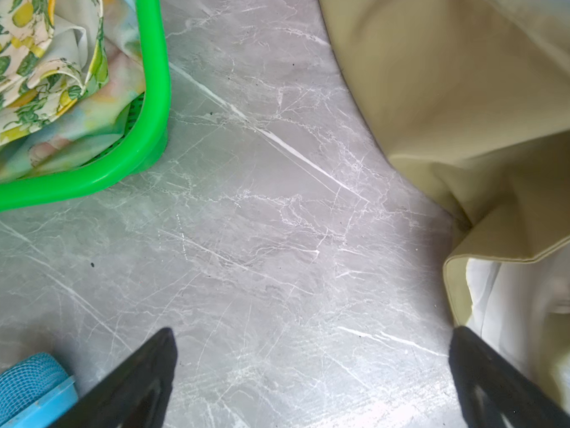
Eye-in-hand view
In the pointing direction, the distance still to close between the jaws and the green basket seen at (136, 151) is 105 millimeters.
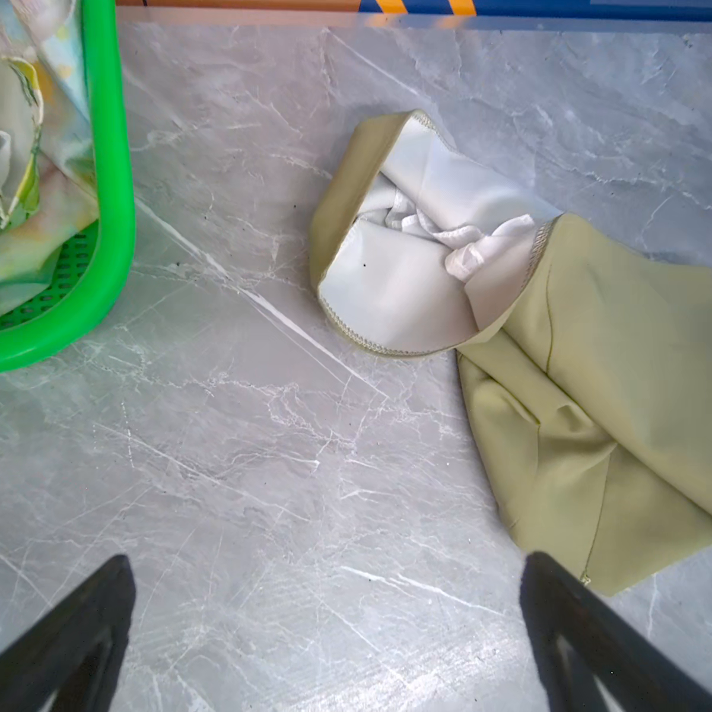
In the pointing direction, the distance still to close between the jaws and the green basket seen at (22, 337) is 95 millimeters.
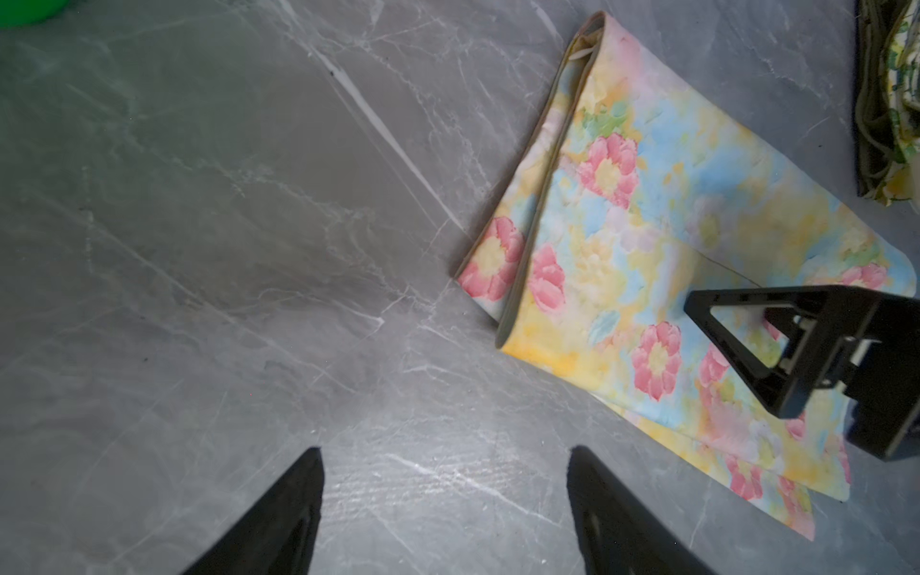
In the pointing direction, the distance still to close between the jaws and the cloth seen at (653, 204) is 152 millimeters.
